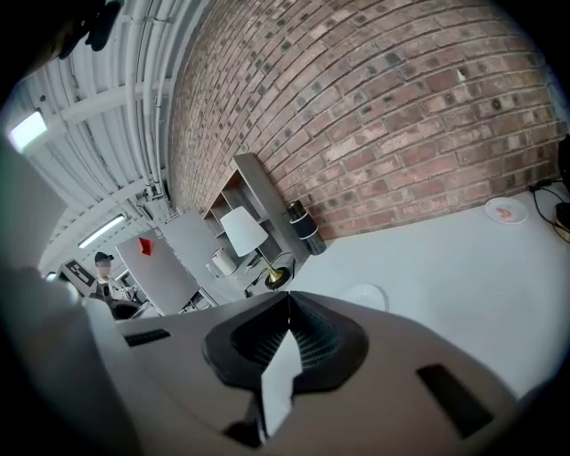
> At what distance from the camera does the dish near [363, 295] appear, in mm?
I'd say 289 mm.
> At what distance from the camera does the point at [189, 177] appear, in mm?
I'd say 1298 mm.
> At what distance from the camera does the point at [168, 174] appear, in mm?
I'd say 1839 mm.
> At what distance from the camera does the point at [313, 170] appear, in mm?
I'd say 519 mm.
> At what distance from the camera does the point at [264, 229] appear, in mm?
I'd say 876 mm.
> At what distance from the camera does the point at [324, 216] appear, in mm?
I'd say 609 mm.
